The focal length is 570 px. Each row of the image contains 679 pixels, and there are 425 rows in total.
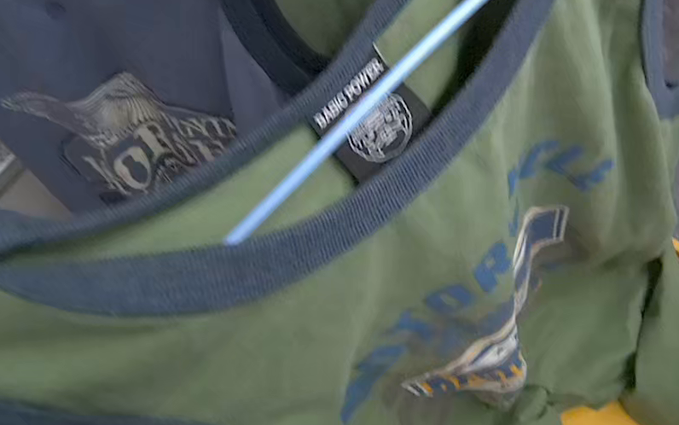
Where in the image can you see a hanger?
[467,12]

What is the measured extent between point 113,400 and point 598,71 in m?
0.214

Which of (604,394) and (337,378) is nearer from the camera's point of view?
(337,378)

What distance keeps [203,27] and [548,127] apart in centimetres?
21.4

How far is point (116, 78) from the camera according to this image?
0.427 metres

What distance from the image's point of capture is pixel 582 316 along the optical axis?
0.447 metres

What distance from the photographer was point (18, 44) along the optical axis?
0.405m

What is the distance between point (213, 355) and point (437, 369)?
0.155m

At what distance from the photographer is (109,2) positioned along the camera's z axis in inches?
14.24

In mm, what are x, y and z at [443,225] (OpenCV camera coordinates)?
(40, 4, 215)

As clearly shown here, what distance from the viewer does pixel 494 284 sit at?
0.255 m

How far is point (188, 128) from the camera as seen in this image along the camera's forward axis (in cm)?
44.5

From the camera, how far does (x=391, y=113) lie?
191 mm

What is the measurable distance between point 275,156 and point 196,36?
20.5 cm

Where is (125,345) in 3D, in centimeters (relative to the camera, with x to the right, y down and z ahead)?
(-6.1, 3.5, 17.6)

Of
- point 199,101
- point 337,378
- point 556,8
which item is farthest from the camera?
point 199,101

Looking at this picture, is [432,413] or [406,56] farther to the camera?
[432,413]

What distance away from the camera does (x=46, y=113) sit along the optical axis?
45.6cm
